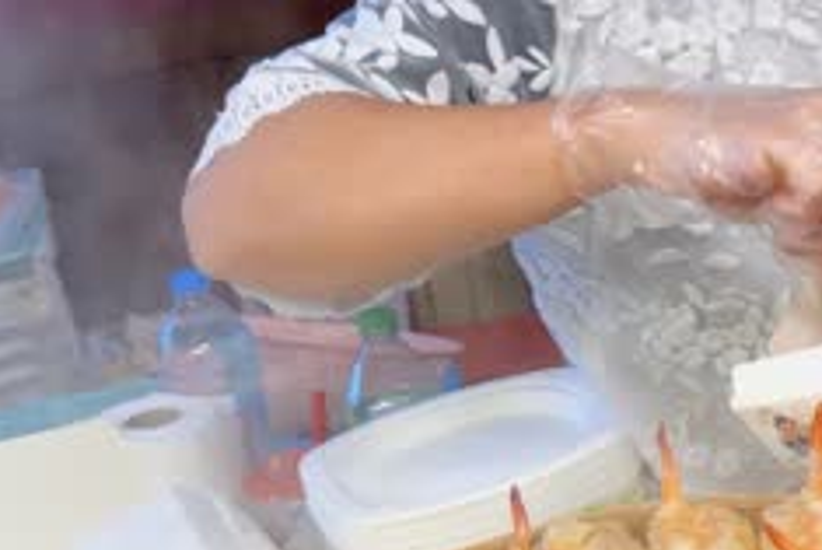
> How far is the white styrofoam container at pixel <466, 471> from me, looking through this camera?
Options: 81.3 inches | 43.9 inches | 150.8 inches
43.9 inches
